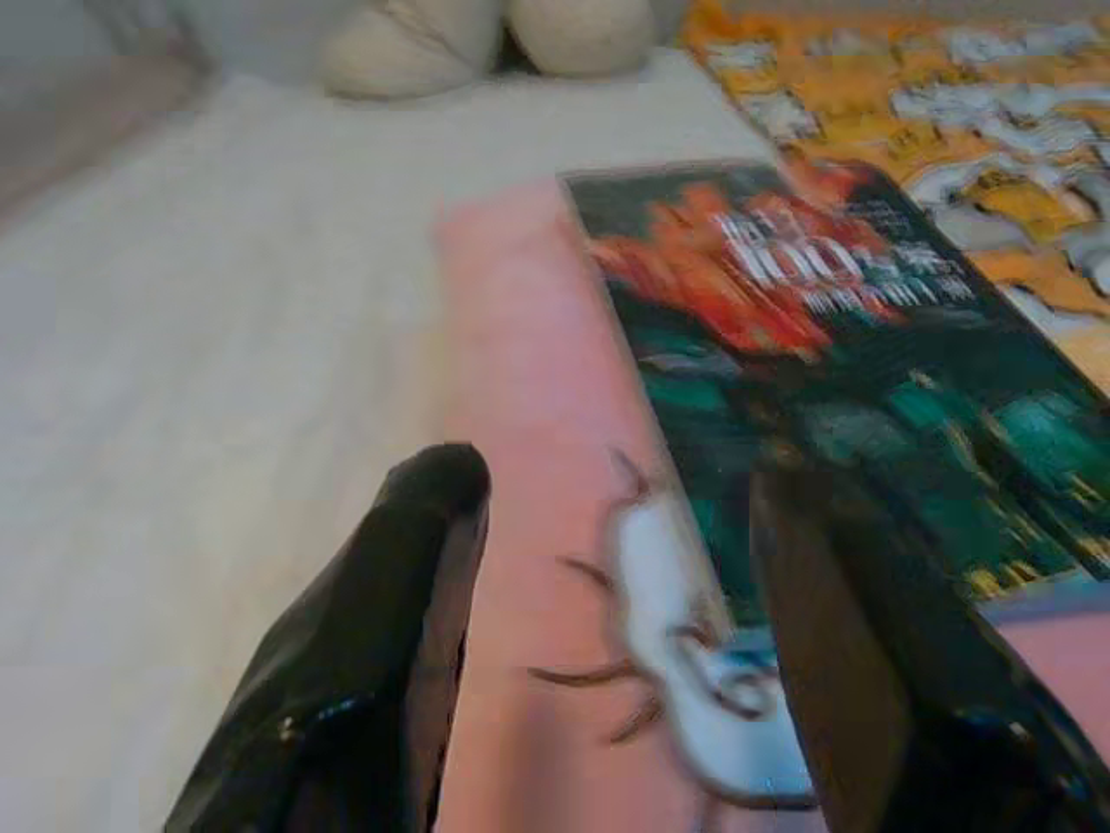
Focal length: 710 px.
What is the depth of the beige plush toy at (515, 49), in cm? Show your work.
True size ≈ 46.9 cm
Edge pixels: (326, 49), (649, 49)
Size in the image = 649 - 326 = 323 px
Distance from the camera = focal length × true size / size in the image = 710 × 46.9 / 323 = 103.1 cm
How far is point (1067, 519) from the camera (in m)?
0.183
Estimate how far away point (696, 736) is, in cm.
15.5
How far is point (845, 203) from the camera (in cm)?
28.6
